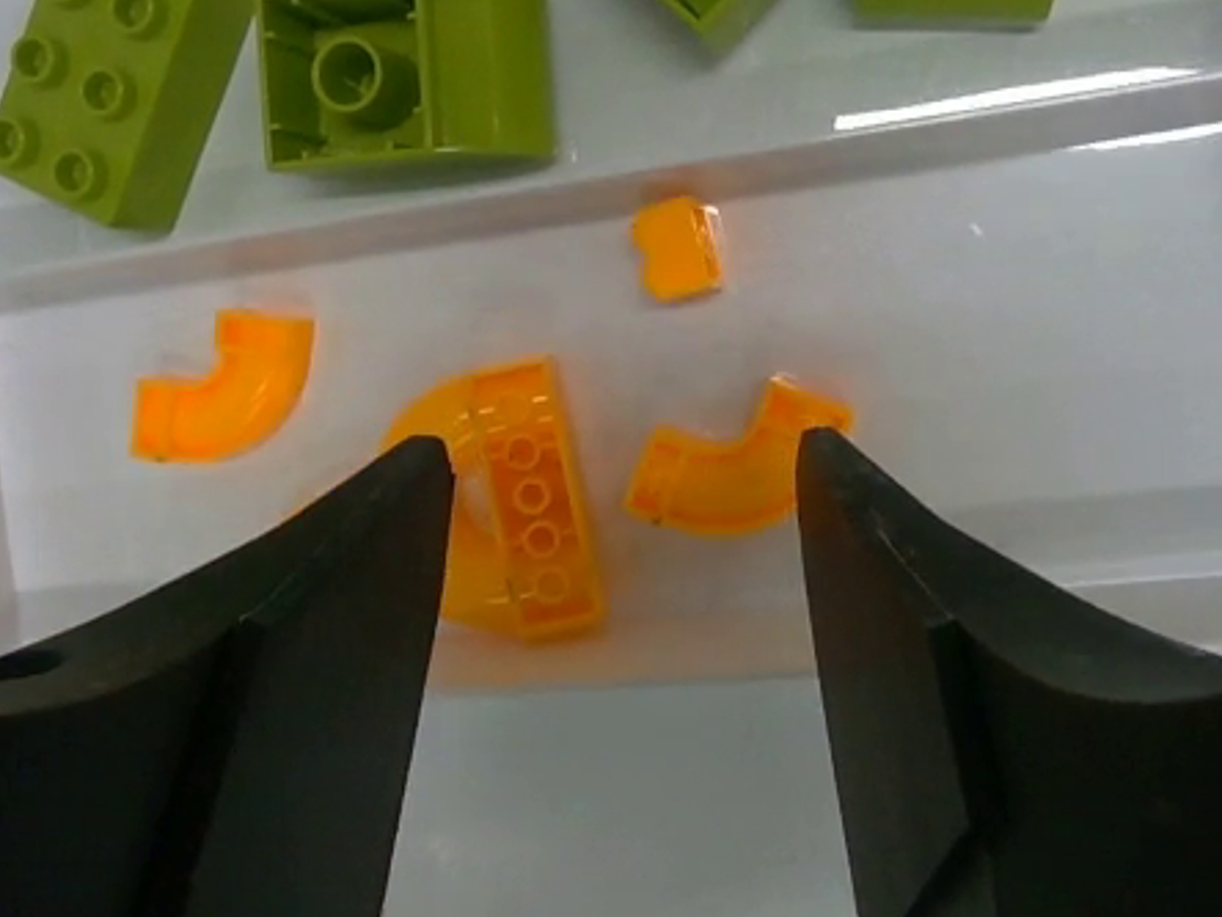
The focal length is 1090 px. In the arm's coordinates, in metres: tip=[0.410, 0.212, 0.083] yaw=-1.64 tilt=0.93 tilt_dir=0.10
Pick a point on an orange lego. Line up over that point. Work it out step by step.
Orange lego: at (719, 488)
Going straight down, the gripper lands at: (686, 435)
Gap right in the picture: about 0.006 m
Gap up in the picture: about -0.009 m
Picture right, in the arm's axes = (cos(yaw), sin(yaw)) = (cos(-1.64), sin(-1.64)) = (-0.069, -0.998)
Picture up, in the arm's axes = (-sin(yaw), cos(yaw)) = (0.998, -0.069)
Move = gap right * picture right + gap up * picture up = 0.006 * (-0.069, -0.998) + (-0.009) * (0.998, -0.069) = (-0.009, -0.005) m
Target = tip + move = (0.410, 0.212) + (-0.009, -0.005) = (0.401, 0.207) m
Length of the move = sqrt((-0.009)^2 + (-0.005)^2) = 0.010 m
Already lined up (within 0.02 m)? 0.010 < 0.02, so yes
